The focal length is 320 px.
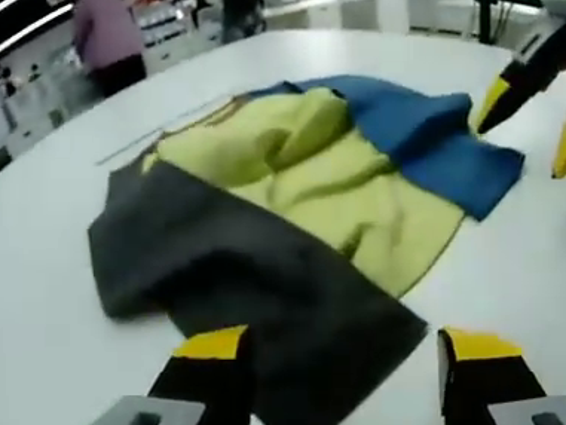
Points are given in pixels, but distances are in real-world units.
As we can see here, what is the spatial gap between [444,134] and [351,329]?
0.592 feet

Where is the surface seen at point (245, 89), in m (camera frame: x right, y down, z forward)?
(-0.065, -0.195, 0.481)

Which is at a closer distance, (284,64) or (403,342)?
(403,342)

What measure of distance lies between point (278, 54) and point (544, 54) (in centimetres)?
61.4

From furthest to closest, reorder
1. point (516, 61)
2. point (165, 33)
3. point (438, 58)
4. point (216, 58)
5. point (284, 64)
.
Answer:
point (165, 33) → point (216, 58) → point (284, 64) → point (438, 58) → point (516, 61)

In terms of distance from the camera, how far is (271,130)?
0.852 ft

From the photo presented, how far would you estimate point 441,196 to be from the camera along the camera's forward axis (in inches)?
7.55

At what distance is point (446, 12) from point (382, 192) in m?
5.058

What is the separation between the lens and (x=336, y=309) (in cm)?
14.5

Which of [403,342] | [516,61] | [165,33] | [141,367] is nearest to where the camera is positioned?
[403,342]

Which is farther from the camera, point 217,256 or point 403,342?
point 217,256

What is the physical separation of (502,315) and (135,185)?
25.1 cm

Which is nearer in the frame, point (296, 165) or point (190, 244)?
point (190, 244)

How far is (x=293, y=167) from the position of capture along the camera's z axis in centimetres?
26.0

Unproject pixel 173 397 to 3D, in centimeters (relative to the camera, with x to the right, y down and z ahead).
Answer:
(-3.2, 5.0, 7.2)

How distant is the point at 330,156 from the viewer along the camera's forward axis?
257mm

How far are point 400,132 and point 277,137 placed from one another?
102 mm

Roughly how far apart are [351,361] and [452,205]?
0.121 metres

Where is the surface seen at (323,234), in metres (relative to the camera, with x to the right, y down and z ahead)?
(0.024, 0.013, 0.191)

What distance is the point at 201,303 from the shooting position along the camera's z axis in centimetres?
16.5

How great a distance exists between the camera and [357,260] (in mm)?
168

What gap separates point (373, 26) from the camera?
357.8 centimetres

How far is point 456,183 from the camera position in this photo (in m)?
0.195
